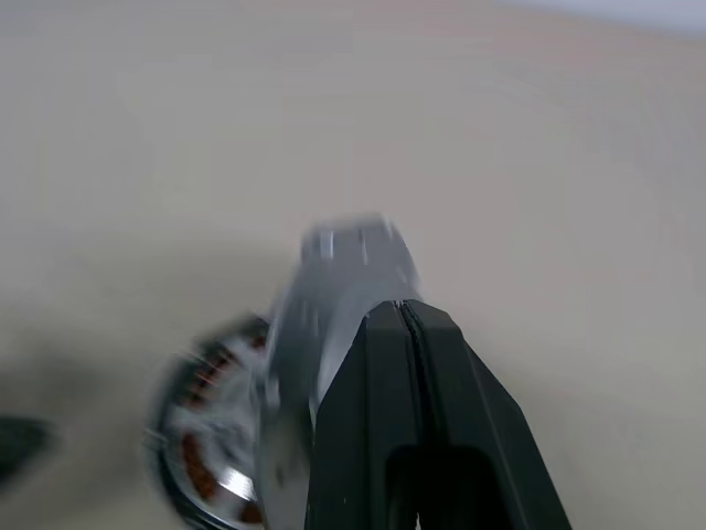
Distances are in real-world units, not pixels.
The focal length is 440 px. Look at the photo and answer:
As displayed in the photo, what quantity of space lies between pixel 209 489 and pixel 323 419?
0.330 ft

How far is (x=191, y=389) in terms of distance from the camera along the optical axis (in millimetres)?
155

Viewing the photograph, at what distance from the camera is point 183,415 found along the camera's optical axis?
0.15m

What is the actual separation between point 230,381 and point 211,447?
2.2 centimetres

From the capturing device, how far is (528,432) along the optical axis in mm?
63

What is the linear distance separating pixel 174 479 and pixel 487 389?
0.404 feet

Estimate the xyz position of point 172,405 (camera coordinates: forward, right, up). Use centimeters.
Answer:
(15.3, -6.2, -5.0)

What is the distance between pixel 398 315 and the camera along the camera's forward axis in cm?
8.5

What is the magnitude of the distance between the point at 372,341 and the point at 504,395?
2.2cm

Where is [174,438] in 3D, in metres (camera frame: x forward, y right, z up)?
(0.149, -0.059, -0.060)

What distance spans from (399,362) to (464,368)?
1.0 cm

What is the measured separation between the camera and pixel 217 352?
0.517ft

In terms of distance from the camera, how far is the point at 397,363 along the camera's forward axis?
0.07 metres

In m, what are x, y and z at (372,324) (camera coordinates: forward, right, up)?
(0.079, 0.005, -0.011)

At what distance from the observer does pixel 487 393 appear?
0.216 ft

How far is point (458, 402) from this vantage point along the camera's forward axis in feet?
0.20

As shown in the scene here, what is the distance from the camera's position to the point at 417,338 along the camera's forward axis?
7.4cm
